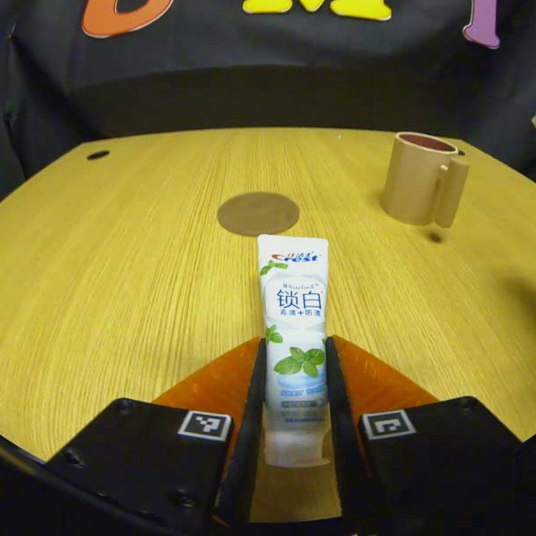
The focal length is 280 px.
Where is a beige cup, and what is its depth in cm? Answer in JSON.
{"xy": [415, 179], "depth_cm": 29.0}
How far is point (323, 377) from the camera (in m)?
0.110
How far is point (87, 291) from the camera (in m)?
0.190
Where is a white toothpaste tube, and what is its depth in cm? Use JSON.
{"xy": [292, 303], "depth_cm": 13.0}
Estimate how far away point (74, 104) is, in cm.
45.9
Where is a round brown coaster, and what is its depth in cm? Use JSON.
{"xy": [259, 213], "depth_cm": 31.6}
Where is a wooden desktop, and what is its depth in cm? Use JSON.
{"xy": [89, 275], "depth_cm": 20.6}
